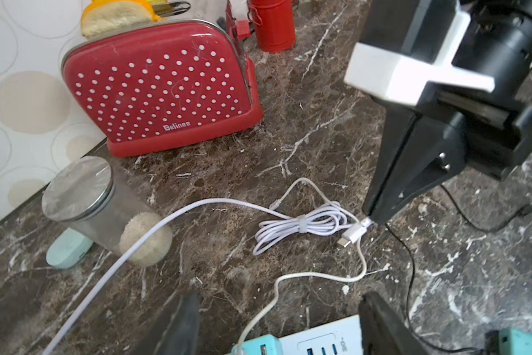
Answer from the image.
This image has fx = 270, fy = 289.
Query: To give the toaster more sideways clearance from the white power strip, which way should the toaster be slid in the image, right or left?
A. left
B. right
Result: A
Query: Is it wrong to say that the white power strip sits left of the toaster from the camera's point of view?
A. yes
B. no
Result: A
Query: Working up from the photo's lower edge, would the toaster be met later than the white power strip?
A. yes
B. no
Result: A
